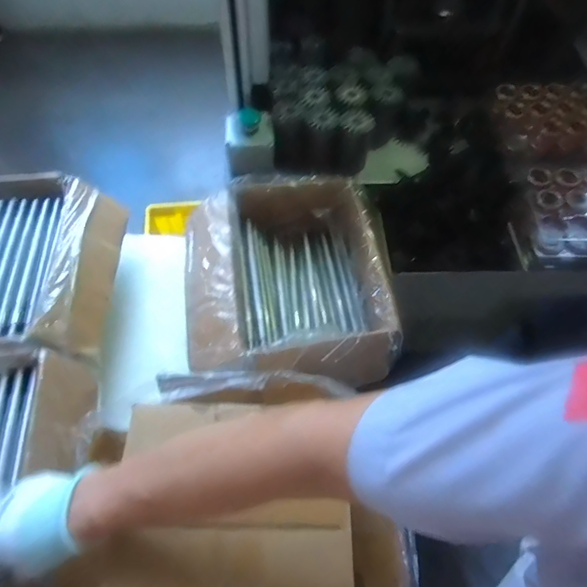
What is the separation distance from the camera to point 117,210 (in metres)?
0.691

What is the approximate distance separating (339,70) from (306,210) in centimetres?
24.0

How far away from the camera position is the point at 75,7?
2229 millimetres

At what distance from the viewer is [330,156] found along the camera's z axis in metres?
0.693

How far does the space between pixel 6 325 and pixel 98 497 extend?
343 millimetres

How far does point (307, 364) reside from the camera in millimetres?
525

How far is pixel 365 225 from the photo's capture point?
2.092 ft

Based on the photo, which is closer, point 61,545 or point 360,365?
point 61,545

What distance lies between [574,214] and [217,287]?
534mm

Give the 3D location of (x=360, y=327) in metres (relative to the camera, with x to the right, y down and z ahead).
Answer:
(0.098, 0.051, 0.634)

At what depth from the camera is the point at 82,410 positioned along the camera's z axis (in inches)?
21.31

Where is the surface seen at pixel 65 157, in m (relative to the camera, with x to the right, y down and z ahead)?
(-1.087, -0.648, 2.044)

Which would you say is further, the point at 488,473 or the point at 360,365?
the point at 360,365

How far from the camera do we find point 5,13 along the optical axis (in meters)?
2.169

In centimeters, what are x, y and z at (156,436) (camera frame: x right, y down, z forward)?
(-13.0, 13.7, 41.0)

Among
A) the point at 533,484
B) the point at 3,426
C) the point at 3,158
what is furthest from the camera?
the point at 3,158

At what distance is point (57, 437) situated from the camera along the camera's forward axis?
493mm

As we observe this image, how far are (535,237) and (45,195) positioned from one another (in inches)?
29.66

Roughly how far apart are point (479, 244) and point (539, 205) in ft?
0.344

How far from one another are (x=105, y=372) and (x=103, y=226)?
224 mm

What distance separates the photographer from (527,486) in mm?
196

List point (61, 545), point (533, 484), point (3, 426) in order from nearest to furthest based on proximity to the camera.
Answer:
point (533, 484) → point (61, 545) → point (3, 426)

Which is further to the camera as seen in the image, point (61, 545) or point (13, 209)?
point (13, 209)
